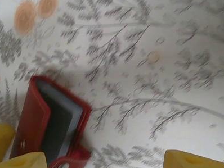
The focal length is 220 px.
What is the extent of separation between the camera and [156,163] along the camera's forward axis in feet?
0.567

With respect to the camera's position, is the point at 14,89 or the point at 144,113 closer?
the point at 144,113

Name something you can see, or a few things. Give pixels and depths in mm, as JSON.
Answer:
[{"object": "card holder", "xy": [51, 125], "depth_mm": 193}]

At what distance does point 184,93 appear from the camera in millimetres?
161

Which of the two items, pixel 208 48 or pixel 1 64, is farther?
pixel 1 64

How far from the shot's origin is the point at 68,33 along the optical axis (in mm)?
220

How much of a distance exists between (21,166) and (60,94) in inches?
5.00

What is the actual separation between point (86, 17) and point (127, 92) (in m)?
0.083

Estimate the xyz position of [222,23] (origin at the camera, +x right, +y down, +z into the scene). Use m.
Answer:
(0.073, -0.040, 0.147)

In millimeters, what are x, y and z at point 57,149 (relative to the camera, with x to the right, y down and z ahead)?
(-47, 57, 191)

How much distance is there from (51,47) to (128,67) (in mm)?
96

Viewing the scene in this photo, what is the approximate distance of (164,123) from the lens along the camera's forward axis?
0.555 feet

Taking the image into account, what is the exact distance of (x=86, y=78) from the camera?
0.209m

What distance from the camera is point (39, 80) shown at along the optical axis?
22.2 cm

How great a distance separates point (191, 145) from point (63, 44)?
15.1 cm

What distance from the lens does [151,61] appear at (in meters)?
0.174

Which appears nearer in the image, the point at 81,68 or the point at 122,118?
the point at 122,118

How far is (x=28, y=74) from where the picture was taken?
10.10 inches
